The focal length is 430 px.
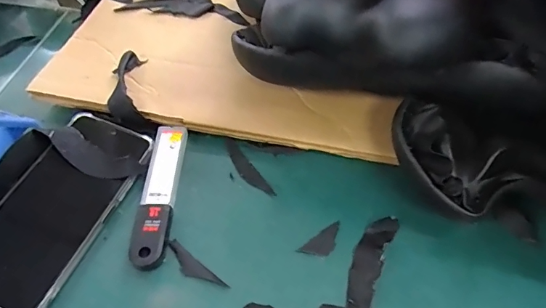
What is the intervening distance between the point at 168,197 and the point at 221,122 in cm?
8.8

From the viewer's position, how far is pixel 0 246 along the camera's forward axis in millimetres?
317

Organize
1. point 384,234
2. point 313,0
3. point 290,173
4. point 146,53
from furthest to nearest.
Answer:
point 146,53 → point 290,173 → point 384,234 → point 313,0

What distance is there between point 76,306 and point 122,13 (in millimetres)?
318

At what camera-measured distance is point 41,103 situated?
0.41m

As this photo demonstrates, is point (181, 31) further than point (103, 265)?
Yes

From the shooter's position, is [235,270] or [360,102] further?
[360,102]

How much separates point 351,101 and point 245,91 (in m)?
0.10

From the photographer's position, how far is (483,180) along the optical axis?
298mm

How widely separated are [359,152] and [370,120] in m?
0.04

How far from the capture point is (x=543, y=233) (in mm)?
323

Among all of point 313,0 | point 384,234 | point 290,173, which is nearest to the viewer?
point 313,0

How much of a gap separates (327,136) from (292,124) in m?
0.04

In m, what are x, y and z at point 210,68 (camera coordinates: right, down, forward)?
(-0.063, -0.087, 0.436)

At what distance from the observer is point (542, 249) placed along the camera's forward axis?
318mm

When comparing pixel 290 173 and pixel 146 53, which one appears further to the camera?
pixel 146 53

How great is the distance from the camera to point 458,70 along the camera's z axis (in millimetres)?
303

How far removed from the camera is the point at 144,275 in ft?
1.03

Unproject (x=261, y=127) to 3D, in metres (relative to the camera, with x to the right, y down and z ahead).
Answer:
(-0.011, -0.024, 0.391)

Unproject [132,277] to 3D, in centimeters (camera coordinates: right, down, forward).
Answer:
(-10.4, 9.1, 31.5)

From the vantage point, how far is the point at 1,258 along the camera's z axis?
31.3cm

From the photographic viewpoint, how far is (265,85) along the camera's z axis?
416mm

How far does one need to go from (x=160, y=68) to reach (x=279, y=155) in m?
0.16
